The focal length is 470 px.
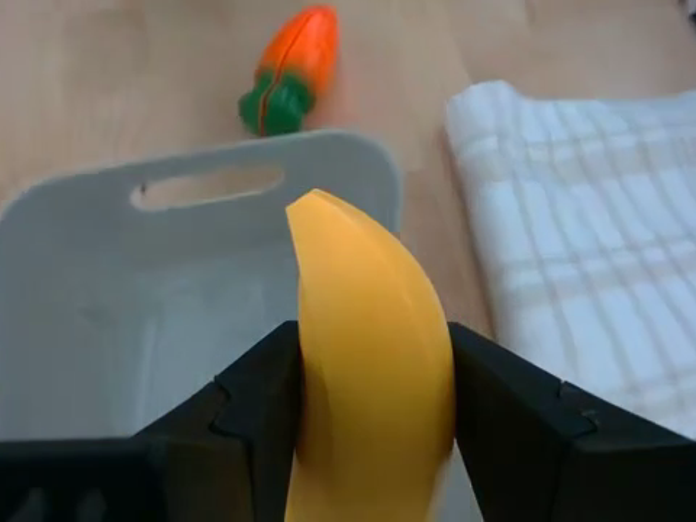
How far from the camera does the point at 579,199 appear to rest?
9.99 inches

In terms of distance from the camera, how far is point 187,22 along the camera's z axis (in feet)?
0.904

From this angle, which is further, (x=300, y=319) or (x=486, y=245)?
(x=486, y=245)

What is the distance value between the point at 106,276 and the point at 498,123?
203 millimetres

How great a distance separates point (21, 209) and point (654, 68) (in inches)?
14.56

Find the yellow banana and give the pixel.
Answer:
[366,290]

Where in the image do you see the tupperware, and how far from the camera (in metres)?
(215, 276), 0.223 metres

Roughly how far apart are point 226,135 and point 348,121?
6.9cm

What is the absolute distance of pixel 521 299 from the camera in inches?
8.52

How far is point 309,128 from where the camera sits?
263 mm

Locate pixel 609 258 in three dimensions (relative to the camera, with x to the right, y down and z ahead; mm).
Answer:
(132, -1, 240)

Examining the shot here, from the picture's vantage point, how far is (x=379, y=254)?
8.5 centimetres

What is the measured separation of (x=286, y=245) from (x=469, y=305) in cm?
9.7

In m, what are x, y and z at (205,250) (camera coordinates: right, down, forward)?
(-0.067, -0.005, 0.218)

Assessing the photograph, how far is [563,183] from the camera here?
0.255 m

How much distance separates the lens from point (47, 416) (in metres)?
0.149

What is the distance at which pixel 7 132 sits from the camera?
236 mm

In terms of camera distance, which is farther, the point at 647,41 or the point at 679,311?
the point at 647,41

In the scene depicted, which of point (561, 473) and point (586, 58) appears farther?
point (586, 58)
